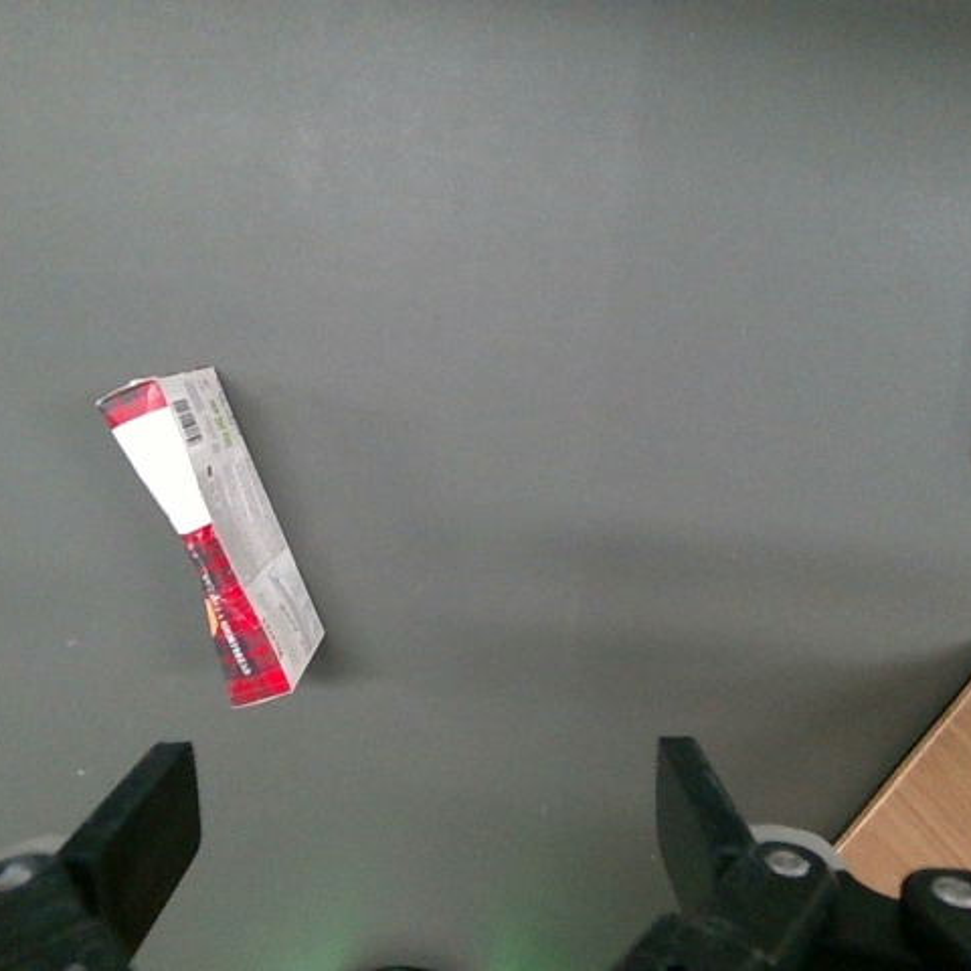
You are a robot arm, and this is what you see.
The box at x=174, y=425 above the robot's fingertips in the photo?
Yes.

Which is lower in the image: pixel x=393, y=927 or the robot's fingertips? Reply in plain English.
Pixel x=393, y=927 is lower in the image.

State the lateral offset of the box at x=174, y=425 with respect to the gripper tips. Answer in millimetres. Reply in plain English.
Taken left-right from the claw, the box at x=174, y=425 is located 163 mm to the left.

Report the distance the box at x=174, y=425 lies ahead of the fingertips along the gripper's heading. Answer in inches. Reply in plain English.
Depth-wise, along the approach, the box at x=174, y=425 lies in front of the fingers by 12.0 in.

